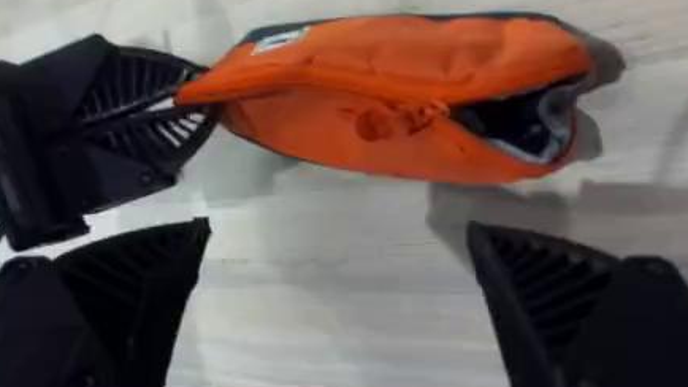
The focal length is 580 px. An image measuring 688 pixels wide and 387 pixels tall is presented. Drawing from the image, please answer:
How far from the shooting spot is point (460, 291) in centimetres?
34.5

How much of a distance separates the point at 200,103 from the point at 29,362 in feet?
0.714

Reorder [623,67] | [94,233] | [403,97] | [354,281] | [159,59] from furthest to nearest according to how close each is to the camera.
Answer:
[94,233] → [354,281] → [159,59] → [623,67] → [403,97]

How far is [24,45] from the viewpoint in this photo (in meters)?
0.560

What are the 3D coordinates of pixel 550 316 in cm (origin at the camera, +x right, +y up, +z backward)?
(4.7, -2.8, -13.5)

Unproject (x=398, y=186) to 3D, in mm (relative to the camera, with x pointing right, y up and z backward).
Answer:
(33, 4, -358)

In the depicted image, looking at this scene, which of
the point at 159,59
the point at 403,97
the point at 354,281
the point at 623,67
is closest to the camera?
the point at 403,97

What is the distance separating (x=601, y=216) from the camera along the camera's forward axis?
29.8 cm

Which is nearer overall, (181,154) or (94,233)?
(181,154)

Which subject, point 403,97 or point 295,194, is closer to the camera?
point 403,97

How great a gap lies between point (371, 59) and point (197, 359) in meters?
0.318

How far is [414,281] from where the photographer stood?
0.360 metres

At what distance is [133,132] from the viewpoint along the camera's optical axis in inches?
12.29

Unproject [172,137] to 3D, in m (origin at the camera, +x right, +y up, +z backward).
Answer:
(-0.096, 0.031, -0.320)

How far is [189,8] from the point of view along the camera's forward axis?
1.428 feet

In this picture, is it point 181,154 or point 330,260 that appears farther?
point 330,260

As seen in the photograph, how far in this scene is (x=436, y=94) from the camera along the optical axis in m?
0.249

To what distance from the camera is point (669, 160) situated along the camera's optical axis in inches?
11.00

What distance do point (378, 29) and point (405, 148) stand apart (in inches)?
2.39

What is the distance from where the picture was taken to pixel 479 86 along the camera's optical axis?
24.3cm

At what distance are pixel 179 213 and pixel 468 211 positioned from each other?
0.792 ft

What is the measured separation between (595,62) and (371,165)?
0.123 m

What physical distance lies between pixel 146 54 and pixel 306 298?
0.638 ft
